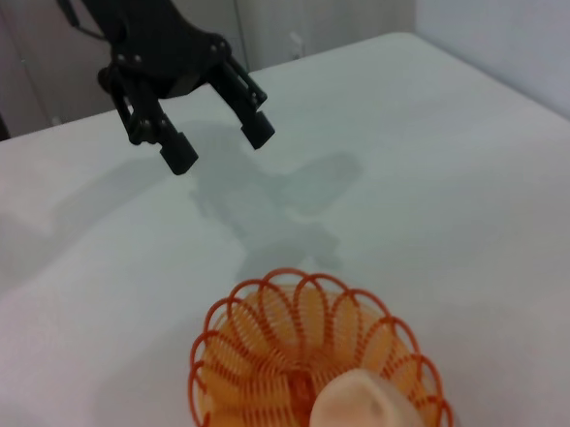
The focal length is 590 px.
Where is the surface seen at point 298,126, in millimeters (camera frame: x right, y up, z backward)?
(15, 99, -663)

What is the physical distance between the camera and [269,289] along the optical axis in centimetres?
37.8

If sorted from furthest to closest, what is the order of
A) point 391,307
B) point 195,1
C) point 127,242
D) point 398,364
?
point 195,1, point 127,242, point 391,307, point 398,364

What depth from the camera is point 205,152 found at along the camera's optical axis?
0.64 metres

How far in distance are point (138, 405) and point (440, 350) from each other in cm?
20.6

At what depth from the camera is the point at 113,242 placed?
1.735 feet

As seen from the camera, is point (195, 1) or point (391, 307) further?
point (195, 1)

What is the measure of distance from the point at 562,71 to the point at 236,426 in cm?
49.4

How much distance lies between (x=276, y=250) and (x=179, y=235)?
0.302ft

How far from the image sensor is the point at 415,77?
0.73m

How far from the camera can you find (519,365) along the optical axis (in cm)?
38.7

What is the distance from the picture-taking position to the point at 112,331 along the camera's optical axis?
1.458ft

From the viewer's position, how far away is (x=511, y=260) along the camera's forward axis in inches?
18.27

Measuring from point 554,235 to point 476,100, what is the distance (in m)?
0.24

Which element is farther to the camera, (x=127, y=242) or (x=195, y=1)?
(x=195, y=1)

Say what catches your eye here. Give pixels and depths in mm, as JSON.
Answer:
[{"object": "pastry", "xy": [368, 413], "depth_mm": 292}, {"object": "basket", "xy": [265, 355], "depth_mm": 367}]

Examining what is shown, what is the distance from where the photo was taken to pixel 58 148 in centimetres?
67.6

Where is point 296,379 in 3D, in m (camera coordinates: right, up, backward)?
(0.007, -0.099, -0.353)
